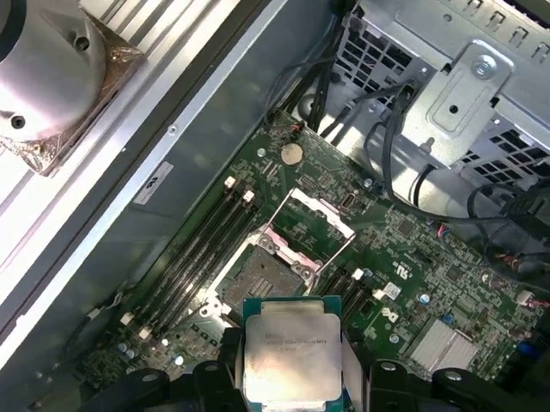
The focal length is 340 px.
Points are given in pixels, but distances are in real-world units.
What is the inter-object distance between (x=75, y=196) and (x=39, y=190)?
0.038 metres

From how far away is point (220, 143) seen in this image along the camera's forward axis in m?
0.256

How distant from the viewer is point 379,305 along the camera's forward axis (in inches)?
10.87

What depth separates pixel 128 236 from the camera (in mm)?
223

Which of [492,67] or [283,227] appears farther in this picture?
[283,227]

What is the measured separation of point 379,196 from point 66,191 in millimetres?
304

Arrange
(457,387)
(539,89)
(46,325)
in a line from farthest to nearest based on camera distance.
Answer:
(539,89) → (46,325) → (457,387)

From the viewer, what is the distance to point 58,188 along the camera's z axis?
0.339 m

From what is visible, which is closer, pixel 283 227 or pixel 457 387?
pixel 457 387

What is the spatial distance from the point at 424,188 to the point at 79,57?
33.8 centimetres

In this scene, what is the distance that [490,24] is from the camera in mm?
233

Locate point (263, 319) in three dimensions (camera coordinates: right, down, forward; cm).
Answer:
(-0.4, 5.0, 15.3)

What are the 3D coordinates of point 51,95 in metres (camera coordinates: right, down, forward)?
(-0.193, -0.100, 0.294)

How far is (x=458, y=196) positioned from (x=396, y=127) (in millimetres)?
128

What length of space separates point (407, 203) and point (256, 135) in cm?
14.9

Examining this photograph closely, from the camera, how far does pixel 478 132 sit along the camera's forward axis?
230 millimetres

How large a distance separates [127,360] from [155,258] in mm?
94

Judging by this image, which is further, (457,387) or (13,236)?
(13,236)

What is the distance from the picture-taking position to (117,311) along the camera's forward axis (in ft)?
0.999

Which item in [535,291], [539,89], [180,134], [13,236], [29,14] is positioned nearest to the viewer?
[180,134]

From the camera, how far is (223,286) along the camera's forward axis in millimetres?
303

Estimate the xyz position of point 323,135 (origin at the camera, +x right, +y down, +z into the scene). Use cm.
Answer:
(4.8, -7.1, 32.5)

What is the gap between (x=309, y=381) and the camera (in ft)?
0.495
